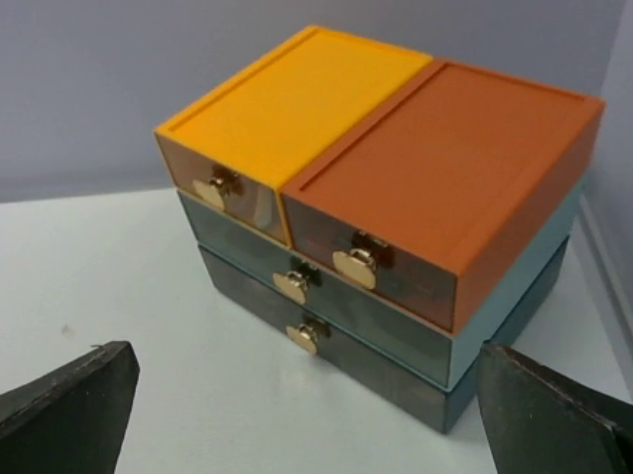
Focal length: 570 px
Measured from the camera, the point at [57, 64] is 75.9 centimeters away.
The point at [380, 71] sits 55.9 centimeters from the camera.
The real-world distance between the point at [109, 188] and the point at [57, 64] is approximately 20.1 centimeters.
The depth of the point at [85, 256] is 77.1 centimeters.
